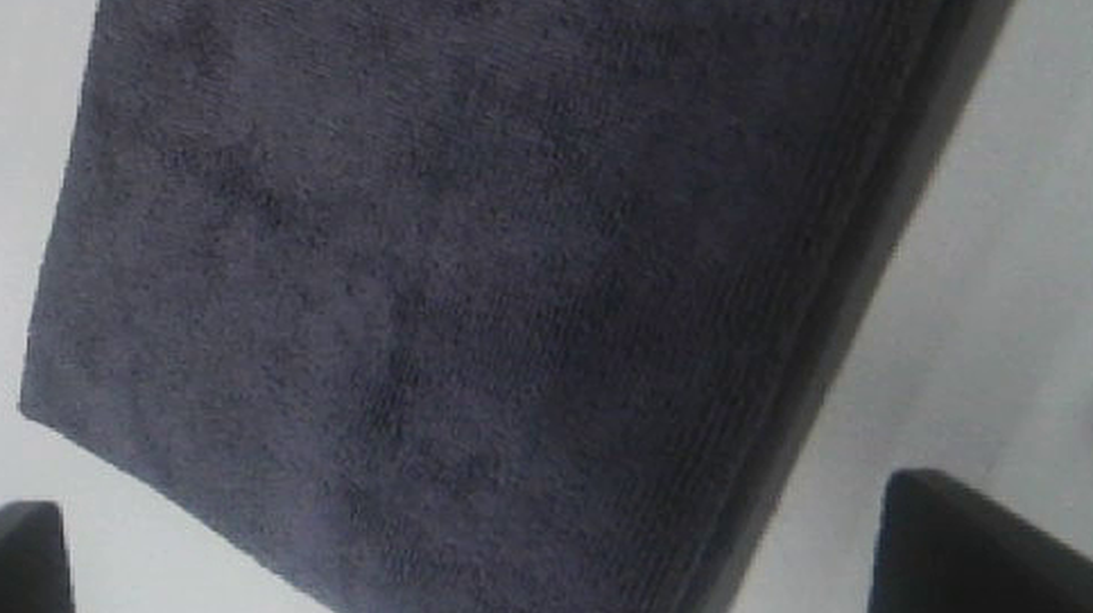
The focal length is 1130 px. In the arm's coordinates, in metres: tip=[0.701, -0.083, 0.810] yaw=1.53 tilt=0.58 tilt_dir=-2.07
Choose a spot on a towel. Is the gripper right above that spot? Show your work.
Towel: at (494, 78)
Going straight down, the gripper lands at: (636, 450)
Gap right in the picture ≈ -0.026 m
Gap up in the picture ≈ 0.056 m
Picture right, in the arm's axes = (cos(yaw), sin(yaw)) = (cos(1.53), sin(1.53)) = (0.041, 0.999)
Picture up, in the arm's axes = (-sin(yaw), cos(yaw)) = (-0.999, 0.041)
Move = gap right × picture right + gap up × picture up = -0.026 × (0.041, 0.999) + 0.056 × (-0.999, 0.041) = (-0.057, -0.024) m
Target = tip + move = (0.701, -0.083) + (-0.057, -0.024) = (0.644, -0.107) m
Distance to move = √((-0.057)² + (-0.024)²) = 0.062 m
Lined up (within 0.02 m)? 0.062 ≥ 0.02, so no
